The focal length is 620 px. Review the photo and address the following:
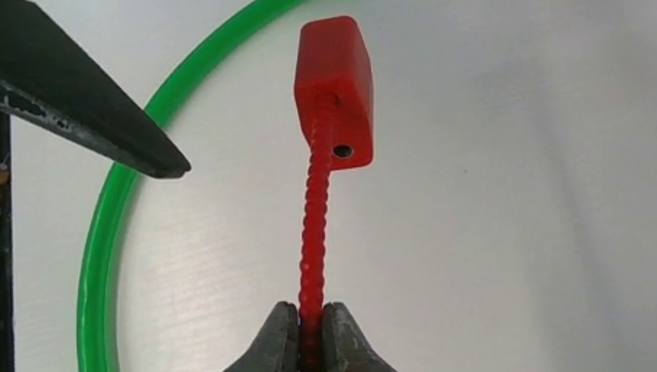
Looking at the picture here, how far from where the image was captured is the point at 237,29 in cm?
32.6

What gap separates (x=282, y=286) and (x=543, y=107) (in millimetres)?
138

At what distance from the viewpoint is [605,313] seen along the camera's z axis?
23.9 cm

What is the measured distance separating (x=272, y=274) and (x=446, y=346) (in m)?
0.083

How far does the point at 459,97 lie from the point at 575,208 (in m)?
0.071

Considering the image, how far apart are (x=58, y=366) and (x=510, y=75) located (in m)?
0.250

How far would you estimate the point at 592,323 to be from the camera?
239 mm

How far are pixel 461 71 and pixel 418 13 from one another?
0.125 feet

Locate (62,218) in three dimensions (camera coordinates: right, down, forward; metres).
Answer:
(-0.137, 0.017, 0.317)

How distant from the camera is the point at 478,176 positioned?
0.271 m

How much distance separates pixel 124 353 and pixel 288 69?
0.517 feet

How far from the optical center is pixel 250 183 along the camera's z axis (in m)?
0.296

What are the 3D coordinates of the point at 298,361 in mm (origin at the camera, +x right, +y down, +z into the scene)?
(-6, 35, 120)

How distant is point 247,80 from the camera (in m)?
0.317

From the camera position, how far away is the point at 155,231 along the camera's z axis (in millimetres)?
300

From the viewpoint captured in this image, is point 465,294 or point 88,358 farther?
point 88,358

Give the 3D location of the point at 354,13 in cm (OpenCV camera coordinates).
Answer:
(1.3, -8.4, 31.4)

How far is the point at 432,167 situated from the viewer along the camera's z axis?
27.7cm

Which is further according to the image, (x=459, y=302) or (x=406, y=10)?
(x=406, y=10)

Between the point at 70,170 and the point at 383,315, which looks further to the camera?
the point at 70,170

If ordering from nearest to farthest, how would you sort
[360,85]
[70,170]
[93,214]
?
[360,85]
[93,214]
[70,170]

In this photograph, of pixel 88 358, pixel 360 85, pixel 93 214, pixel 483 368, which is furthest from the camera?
pixel 93 214

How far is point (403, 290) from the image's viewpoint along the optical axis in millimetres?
261
